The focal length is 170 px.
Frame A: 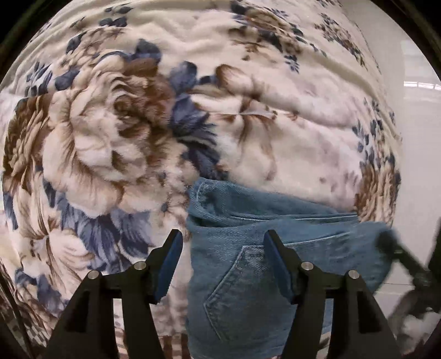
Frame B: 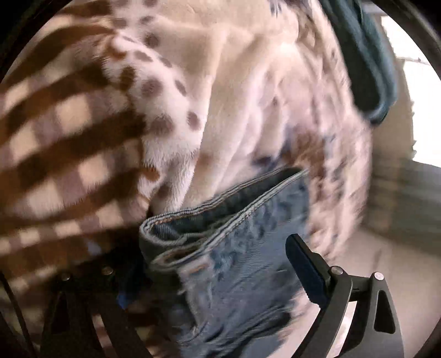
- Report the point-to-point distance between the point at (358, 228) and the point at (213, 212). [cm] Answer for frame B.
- 182.7 centimeters
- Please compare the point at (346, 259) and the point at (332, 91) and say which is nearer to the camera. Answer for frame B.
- the point at (332, 91)
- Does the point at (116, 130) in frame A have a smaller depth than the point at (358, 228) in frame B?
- yes
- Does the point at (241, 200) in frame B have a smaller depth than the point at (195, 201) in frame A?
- yes
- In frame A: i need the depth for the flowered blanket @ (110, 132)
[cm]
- 13.6 centimeters
